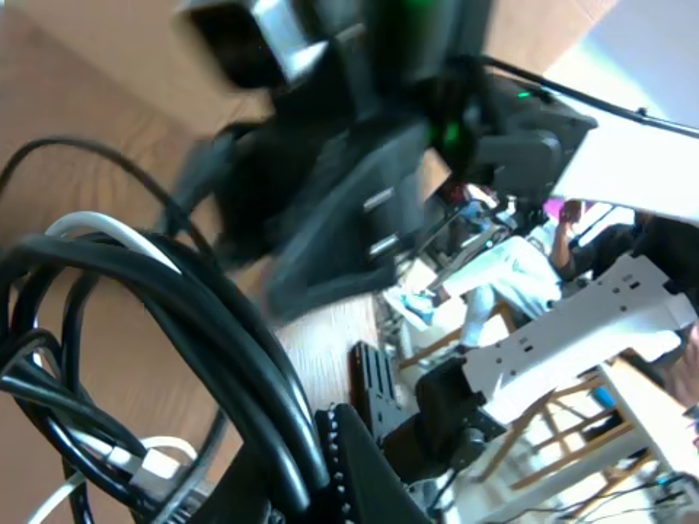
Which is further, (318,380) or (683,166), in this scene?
(318,380)

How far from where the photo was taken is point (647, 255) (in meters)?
0.423

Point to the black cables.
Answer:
(235, 350)

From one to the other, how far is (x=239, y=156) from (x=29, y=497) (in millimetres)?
280

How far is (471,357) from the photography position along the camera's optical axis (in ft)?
1.586

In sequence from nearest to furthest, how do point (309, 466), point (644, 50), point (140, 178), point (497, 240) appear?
point (309, 466)
point (140, 178)
point (497, 240)
point (644, 50)

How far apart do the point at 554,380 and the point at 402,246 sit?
1.029 feet

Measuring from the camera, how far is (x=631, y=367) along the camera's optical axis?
1.921m

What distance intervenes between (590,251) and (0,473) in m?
2.334

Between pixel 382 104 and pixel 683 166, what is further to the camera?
pixel 683 166

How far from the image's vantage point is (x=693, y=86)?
2.747 meters

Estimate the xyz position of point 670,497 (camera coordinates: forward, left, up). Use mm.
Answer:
(1343, -864, -637)

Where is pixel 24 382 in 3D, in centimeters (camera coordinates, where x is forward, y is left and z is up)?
(10.1, 7.4, -2.7)

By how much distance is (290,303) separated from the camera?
17.3cm

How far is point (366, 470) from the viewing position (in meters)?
0.066

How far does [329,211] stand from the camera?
173 millimetres

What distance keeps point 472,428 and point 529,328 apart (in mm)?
111

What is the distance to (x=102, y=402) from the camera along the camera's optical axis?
1.257ft
